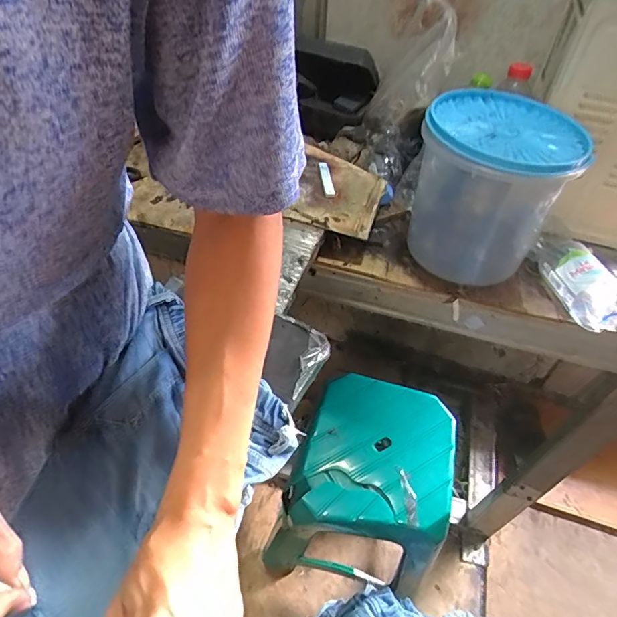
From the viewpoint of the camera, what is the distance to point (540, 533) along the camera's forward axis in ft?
3.960

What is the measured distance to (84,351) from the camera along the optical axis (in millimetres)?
392

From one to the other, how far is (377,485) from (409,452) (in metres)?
0.093

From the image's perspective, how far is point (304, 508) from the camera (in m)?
0.784

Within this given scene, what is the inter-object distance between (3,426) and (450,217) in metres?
0.577

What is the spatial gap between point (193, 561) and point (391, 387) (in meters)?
0.673

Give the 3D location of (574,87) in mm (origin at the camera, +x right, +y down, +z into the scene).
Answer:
(319, -266, 539)

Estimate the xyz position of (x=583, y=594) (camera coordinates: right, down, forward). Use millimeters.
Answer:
(688, 717, 1124)

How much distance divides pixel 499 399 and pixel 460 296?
870 millimetres

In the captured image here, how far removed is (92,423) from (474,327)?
0.515 meters

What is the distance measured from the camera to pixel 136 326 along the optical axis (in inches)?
17.33

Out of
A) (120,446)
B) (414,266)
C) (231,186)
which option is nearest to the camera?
(231,186)

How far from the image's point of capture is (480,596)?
111.9cm

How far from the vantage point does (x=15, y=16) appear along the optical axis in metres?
0.180

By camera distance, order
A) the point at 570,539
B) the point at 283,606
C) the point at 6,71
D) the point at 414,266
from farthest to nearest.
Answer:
the point at 570,539, the point at 283,606, the point at 414,266, the point at 6,71

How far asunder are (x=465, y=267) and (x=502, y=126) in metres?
0.203

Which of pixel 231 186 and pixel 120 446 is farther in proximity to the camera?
pixel 120 446

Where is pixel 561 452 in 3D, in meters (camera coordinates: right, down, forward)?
(0.465, 0.265, 0.823)

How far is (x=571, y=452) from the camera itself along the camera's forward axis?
0.827 meters

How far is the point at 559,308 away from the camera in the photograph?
0.608m

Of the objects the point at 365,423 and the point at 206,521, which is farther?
the point at 365,423

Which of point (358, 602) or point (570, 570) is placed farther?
point (570, 570)

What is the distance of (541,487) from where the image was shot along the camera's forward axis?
37.85 inches
